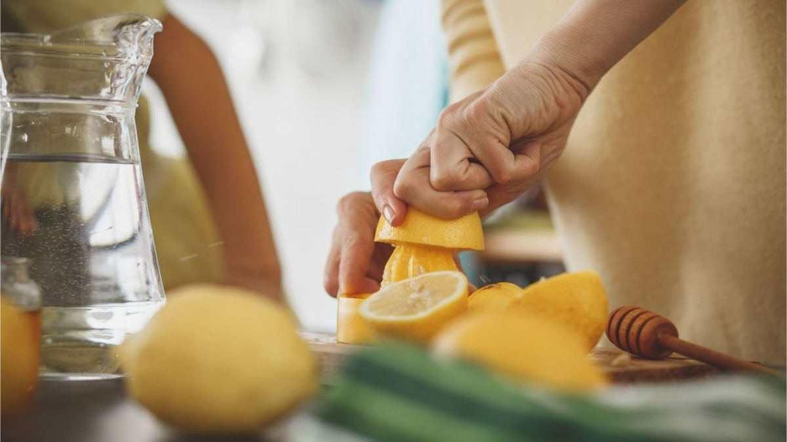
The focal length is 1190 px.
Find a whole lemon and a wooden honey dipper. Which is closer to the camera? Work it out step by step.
Whole lemon: at (219, 362), depth: about 49.0 cm
Wooden honey dipper: at (665, 340), depth: about 69.6 cm
Compare the depths: 49.0 < 69.6
Answer: whole lemon
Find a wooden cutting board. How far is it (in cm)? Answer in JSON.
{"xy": [599, 357], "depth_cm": 72.7}
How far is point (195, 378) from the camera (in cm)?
49.1
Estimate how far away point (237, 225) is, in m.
1.04
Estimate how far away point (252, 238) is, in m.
1.02
